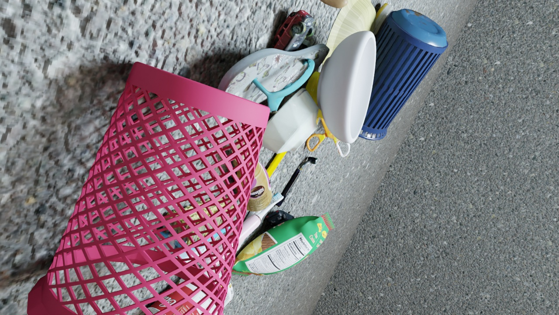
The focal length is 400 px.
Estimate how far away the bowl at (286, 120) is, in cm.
64.0
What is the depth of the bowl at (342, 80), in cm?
64.7
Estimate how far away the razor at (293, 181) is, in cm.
93.4
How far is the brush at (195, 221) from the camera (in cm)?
58.9
